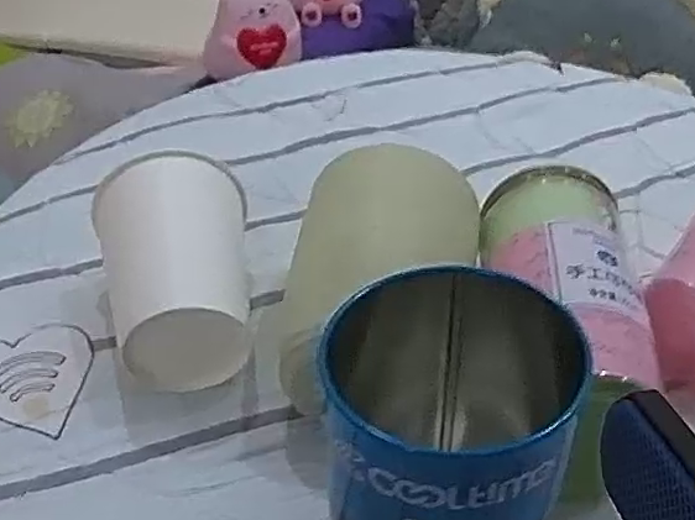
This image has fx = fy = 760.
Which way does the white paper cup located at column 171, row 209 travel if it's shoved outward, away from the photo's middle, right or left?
Left
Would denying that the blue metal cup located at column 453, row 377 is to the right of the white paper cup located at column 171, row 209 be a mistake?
Yes
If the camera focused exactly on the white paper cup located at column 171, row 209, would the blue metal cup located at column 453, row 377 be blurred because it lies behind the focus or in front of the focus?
In front of the focus
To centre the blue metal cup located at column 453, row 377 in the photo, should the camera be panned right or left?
Right
